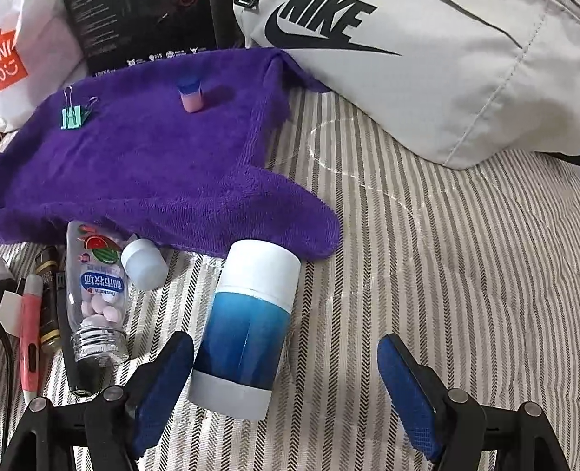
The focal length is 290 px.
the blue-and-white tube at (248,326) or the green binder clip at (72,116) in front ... the blue-and-white tube
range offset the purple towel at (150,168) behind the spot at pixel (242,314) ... 8.8 centimeters
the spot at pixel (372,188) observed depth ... 18.4 centimeters
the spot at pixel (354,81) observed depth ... 19.6 centimeters
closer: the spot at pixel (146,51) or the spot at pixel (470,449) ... the spot at pixel (470,449)
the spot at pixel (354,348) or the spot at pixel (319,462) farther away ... the spot at pixel (354,348)
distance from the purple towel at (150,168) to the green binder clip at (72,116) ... 17.2 centimeters
